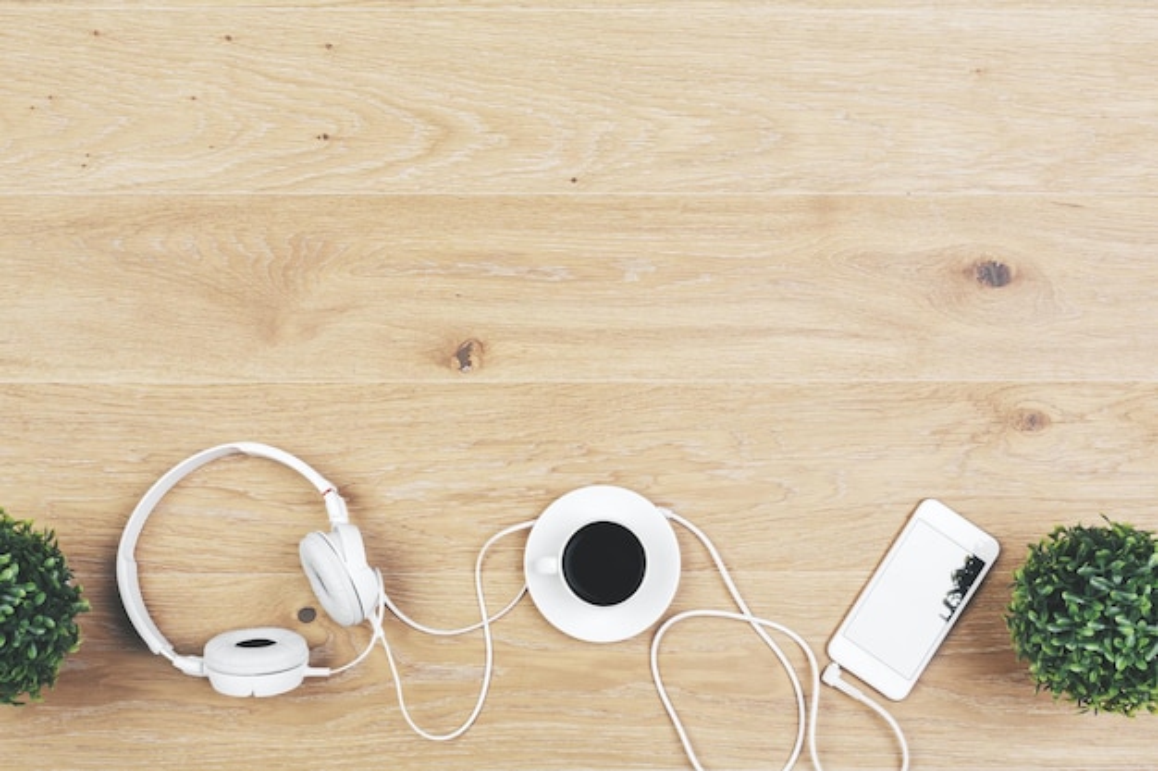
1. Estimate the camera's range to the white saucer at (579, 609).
110 centimeters
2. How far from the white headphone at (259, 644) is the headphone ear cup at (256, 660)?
4 centimeters
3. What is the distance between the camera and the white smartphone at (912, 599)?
112 centimeters
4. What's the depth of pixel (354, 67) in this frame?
115 centimeters
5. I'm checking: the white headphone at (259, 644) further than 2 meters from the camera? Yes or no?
no
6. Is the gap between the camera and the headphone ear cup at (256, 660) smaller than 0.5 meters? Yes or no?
no
